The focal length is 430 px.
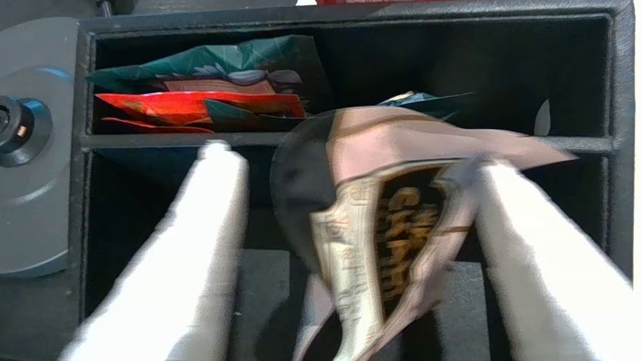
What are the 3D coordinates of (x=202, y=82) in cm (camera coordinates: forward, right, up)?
(15.3, -4.1, 3.4)

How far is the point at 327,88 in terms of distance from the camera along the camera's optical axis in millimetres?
158

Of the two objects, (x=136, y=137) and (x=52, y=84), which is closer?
(x=136, y=137)

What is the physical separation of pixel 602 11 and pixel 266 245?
15.7cm

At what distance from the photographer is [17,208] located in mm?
215

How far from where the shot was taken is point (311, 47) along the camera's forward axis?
5.45 inches

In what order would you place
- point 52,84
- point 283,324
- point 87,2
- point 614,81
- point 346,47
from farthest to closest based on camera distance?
point 87,2, point 52,84, point 283,324, point 346,47, point 614,81

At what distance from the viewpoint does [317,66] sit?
0.147 meters

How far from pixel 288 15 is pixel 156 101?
0.052m

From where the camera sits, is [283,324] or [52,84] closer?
[283,324]

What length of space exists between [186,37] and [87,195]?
0.065 meters

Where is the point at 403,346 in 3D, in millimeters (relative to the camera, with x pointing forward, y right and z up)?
(183, 36, -72)

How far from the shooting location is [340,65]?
0.155 m

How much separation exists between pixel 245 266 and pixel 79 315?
0.076 meters

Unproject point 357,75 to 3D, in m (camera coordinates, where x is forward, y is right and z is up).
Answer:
(0.159, 0.013, 0.038)

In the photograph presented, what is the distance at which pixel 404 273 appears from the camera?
124mm

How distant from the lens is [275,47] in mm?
140

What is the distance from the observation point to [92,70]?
15.2 centimetres

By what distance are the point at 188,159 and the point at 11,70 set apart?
0.158 metres

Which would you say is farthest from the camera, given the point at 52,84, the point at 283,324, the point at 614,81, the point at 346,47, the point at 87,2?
the point at 87,2

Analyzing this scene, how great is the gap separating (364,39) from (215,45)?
0.161 ft

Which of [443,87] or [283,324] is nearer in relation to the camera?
[443,87]

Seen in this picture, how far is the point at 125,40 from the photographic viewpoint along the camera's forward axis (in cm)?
15.1
